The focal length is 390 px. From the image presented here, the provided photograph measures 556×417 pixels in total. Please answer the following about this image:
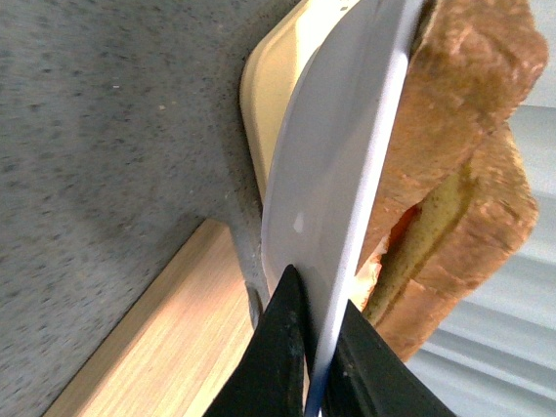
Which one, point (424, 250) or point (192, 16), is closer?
point (424, 250)

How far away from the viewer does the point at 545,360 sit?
0.647 m

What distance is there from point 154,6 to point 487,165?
0.140 m

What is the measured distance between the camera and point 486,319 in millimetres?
646

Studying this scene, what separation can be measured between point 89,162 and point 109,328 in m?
0.078

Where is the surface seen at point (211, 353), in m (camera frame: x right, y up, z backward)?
(-0.042, -0.091, -0.244)

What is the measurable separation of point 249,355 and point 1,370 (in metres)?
0.116

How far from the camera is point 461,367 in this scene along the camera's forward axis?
2.543ft

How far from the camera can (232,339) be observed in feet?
0.878

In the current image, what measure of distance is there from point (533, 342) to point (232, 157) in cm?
63.7

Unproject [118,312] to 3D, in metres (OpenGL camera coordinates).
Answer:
(-0.074, -0.048, -0.177)

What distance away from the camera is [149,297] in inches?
7.46

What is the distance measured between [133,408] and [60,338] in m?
0.056

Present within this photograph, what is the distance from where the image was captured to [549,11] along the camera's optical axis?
32.8 cm

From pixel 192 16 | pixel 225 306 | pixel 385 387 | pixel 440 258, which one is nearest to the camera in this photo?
pixel 385 387

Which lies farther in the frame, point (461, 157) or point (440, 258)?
point (440, 258)

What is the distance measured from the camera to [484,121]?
76 millimetres

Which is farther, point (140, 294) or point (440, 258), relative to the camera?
point (140, 294)

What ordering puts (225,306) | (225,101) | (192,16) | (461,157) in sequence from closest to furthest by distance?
(461,157) < (192,16) < (225,101) < (225,306)

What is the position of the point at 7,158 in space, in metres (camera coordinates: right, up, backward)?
(-0.084, 0.016, -0.118)

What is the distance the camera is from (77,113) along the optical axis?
5.37 inches

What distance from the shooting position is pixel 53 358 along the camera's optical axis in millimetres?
150

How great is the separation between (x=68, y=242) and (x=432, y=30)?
139 mm
